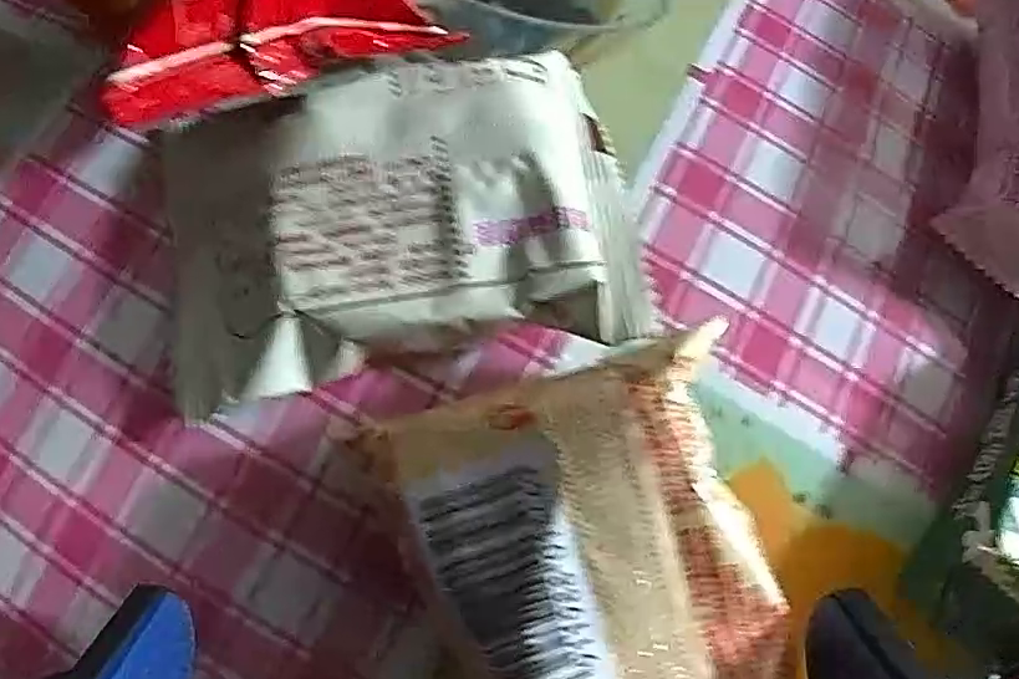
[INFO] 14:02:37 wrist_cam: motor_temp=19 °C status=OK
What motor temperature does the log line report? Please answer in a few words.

19 °C

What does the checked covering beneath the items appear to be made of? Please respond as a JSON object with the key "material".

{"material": "fabric"}

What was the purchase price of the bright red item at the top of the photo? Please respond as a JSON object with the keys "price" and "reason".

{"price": null, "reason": "The purchase price cannot be determined from the photo."}

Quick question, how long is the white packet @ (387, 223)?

Best guess, 9 centimetres.

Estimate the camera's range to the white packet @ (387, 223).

The white packet @ (387, 223) sits about 13 centimetres away.

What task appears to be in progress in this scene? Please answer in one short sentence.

A gripper appears to be handling or sorting packaged items on a cloth-covered surface.

